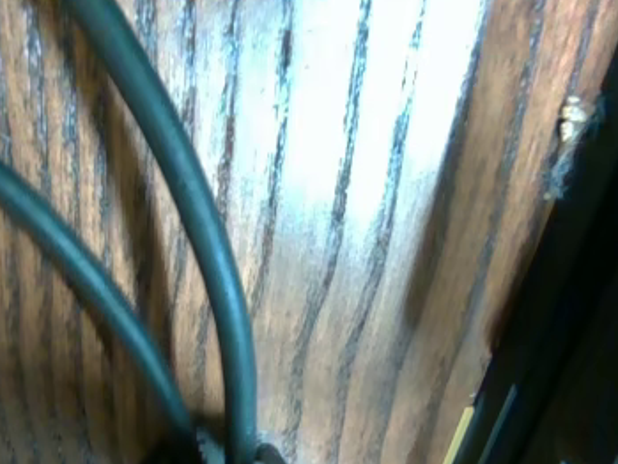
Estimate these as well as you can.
Using depth, how far is the spot at pixel (x=517, y=422) from the spot at pixel (x=248, y=348) (m)?

Close to 0.055 meters.

What distance separates the spot at pixel (x=517, y=422) from the camera (m)?

Around 0.105 meters.

The spot at pixel (x=480, y=236) is how far from the camera (m)?

0.092 meters or so.

How far into the scene is the spot at pixel (x=291, y=232), counting from the camera (m)?

Depth: 0.079 meters.

What's the camera's distance to the spot at pixel (x=369, y=16) (m)?

Around 0.069 meters.

